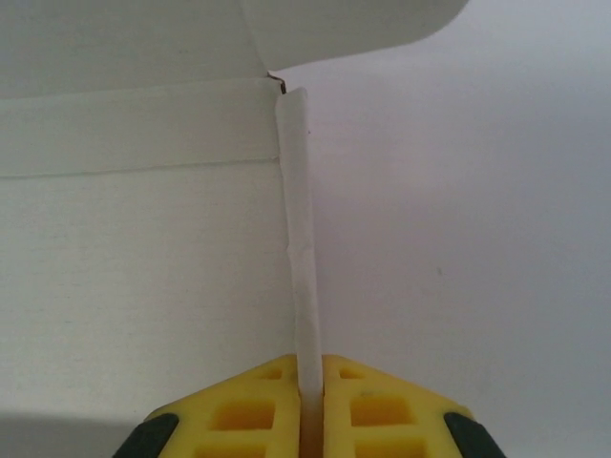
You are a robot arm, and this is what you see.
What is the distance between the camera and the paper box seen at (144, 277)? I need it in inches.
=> 4.4 inches
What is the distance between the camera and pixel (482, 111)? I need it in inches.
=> 4.8 inches
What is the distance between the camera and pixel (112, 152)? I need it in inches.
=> 4.4 inches
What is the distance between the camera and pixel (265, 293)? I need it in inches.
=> 4.3 inches
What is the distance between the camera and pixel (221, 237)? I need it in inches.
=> 4.4 inches
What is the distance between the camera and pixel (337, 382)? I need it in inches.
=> 3.0 inches
